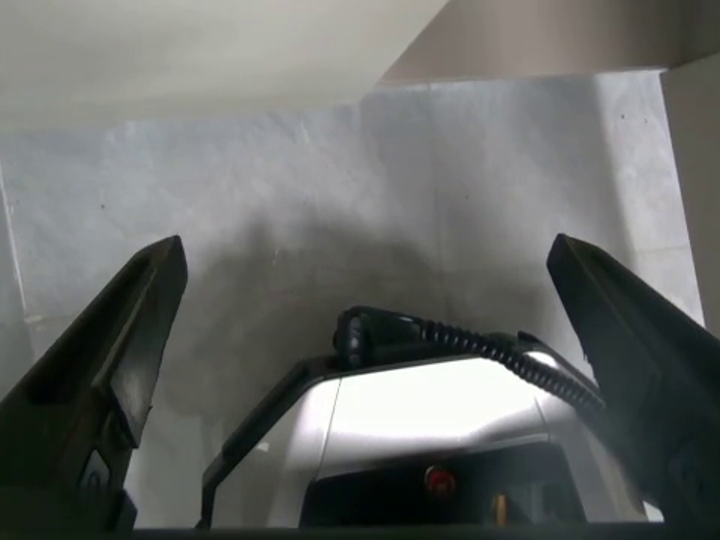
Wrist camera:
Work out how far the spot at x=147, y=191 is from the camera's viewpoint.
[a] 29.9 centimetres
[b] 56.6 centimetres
b

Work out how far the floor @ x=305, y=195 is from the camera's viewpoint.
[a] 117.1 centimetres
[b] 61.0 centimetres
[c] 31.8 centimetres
b

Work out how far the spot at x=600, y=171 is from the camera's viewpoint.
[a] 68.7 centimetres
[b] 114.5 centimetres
a

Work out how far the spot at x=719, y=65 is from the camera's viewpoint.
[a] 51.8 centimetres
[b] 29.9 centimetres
a

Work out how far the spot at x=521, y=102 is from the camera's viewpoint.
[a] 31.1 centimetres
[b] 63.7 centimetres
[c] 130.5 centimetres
b

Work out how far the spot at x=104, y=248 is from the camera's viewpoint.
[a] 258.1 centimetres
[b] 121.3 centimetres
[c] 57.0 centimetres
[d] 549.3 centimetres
c

